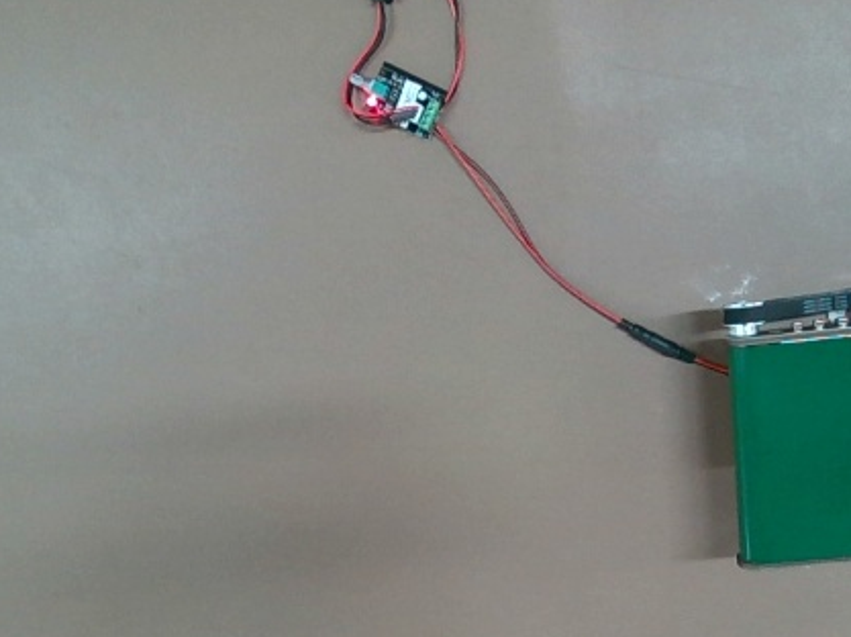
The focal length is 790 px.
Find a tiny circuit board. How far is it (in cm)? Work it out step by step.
Location: (413, 101)
Edge pixels: (372, 85), (438, 116)
Span in the image = sqrt((438 - 372)^2 + (116 - 85)^2) = 73 px
Actual span: about 5.1 cm
Distance = focal length * actual span / span in the image = 790 * 5.1 / 73 = 55.2 cm
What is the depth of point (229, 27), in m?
0.548
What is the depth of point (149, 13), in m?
0.549
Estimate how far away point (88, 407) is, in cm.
60.7
